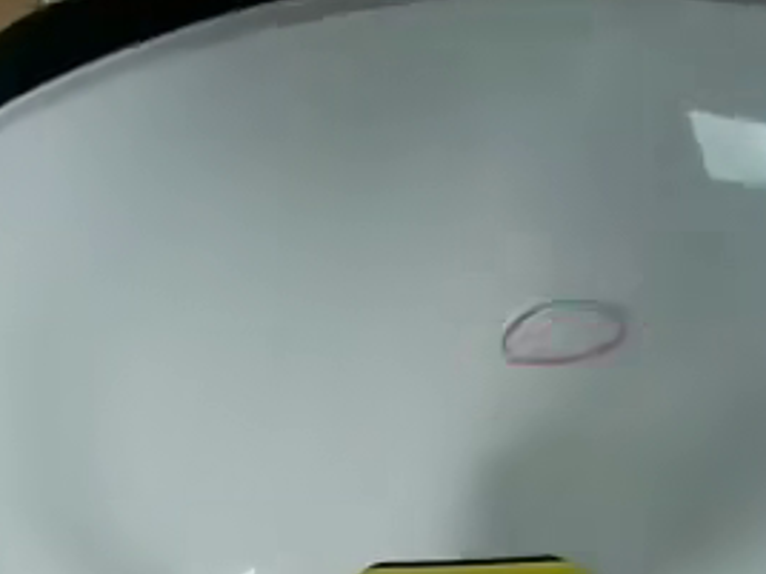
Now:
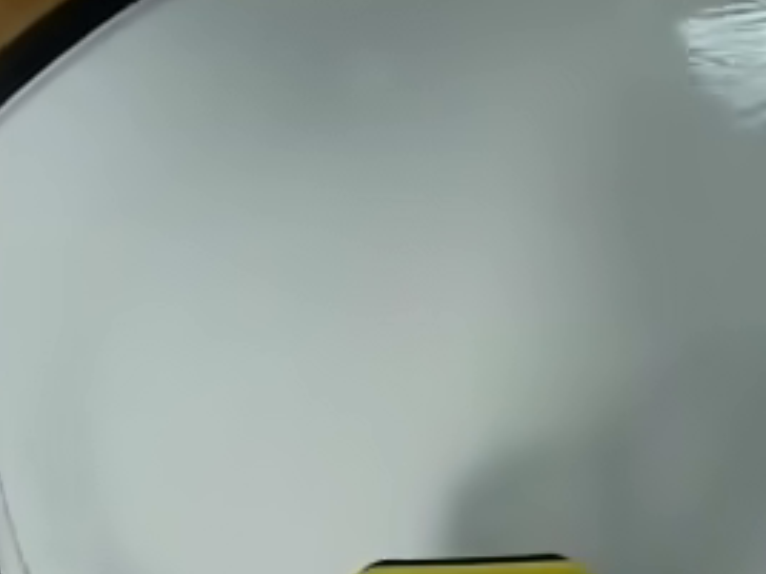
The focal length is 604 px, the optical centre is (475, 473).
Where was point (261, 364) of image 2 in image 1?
out of view
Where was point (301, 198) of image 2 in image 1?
[9, 457]
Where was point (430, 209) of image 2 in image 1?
[87, 508]
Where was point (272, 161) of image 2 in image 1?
out of view
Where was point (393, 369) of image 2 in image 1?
out of view
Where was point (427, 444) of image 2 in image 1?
out of view
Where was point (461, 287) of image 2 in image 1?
out of view
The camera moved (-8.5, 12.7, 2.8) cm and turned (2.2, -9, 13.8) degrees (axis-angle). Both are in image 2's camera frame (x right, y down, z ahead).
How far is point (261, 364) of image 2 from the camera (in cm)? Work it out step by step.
In image 1: out of view, so can't triangulate
Depth by eye ~ 17.3 cm
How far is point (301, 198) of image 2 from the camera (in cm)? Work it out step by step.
In image 1: (9, 457)
Lens distortion: too large to triangulate
Depth by eye ~ 17.3 cm
